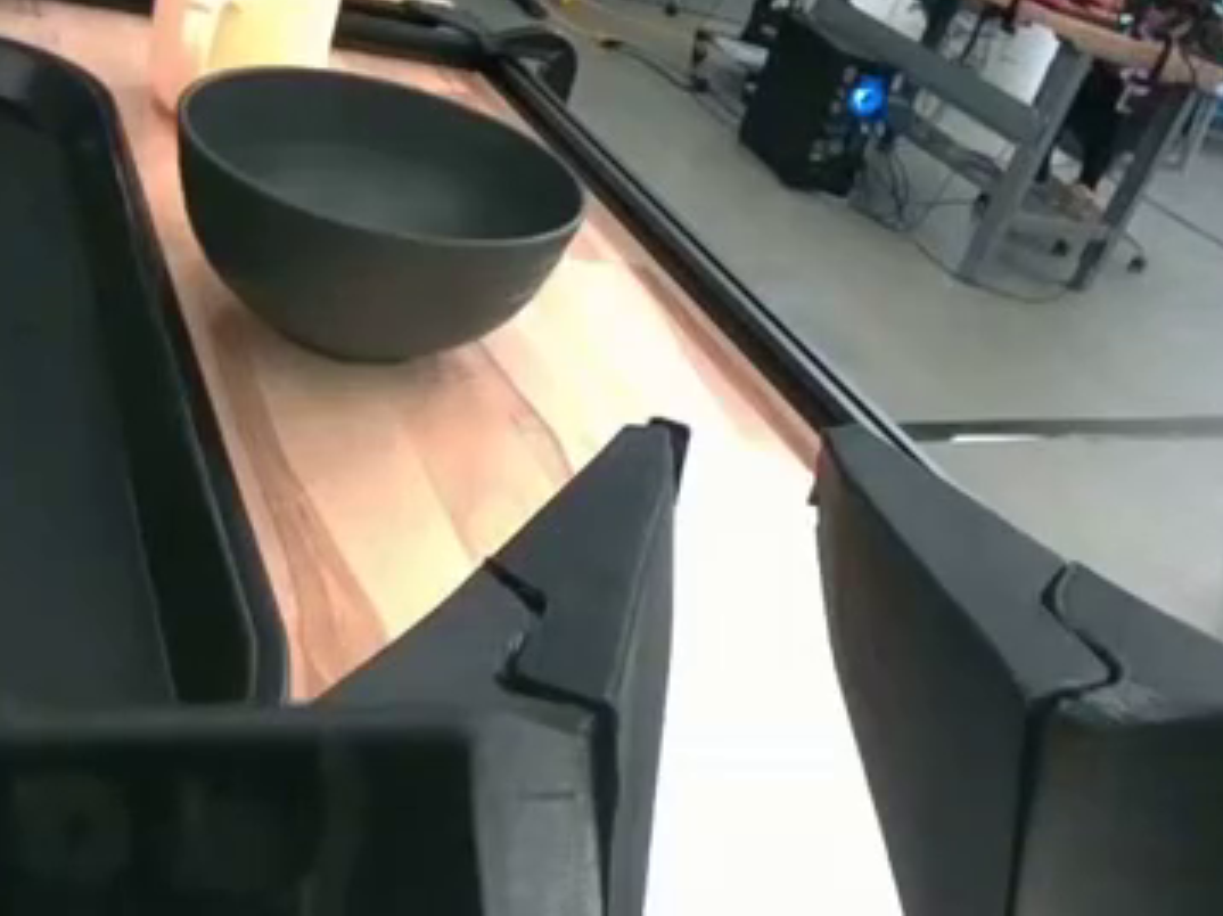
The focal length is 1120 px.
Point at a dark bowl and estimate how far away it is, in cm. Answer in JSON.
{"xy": [315, 152], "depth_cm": 45.7}
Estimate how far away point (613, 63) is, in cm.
398.4
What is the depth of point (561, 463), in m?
0.387
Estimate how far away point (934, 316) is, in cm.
286.7
